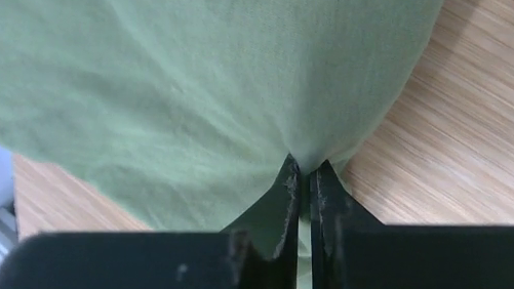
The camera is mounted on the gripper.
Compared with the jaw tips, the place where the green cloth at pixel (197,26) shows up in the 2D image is higher.
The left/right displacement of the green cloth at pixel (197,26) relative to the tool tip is 1.8 inches left.
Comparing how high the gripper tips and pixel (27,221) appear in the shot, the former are higher.
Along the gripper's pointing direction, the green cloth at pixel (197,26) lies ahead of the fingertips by 2.1 inches.
